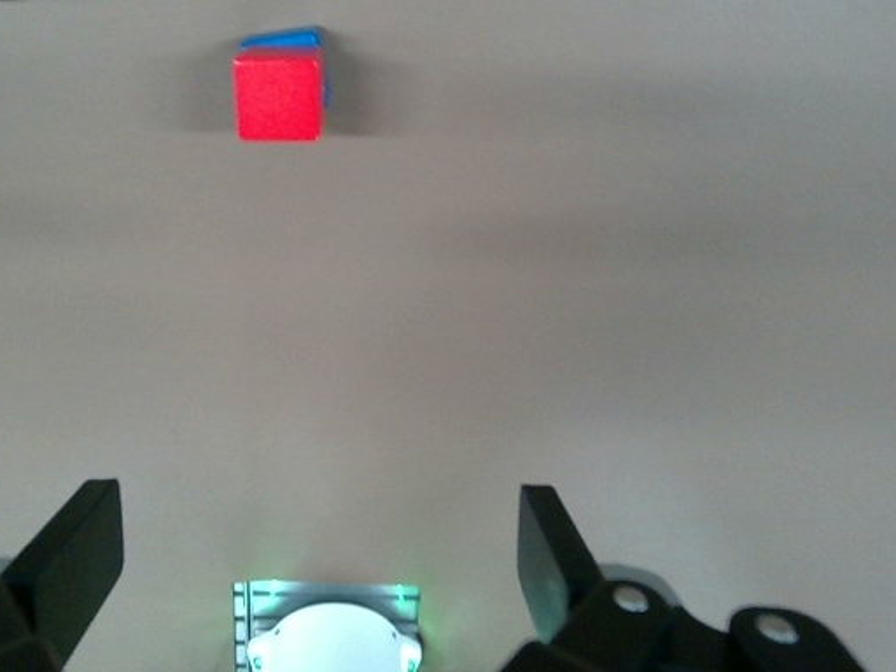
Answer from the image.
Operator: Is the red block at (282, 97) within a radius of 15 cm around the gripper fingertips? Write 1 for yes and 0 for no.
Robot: 0
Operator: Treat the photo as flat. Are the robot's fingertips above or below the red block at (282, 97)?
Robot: below
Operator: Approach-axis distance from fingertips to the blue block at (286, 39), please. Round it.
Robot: approximately 30 cm
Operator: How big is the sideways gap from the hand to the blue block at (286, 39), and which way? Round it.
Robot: 4 cm left
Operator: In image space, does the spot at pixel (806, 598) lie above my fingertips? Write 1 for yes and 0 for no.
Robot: 0
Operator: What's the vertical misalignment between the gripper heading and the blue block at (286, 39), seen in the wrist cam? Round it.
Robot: 17 cm up
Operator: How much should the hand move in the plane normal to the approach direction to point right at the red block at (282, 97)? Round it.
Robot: 4 cm left / 12 cm up
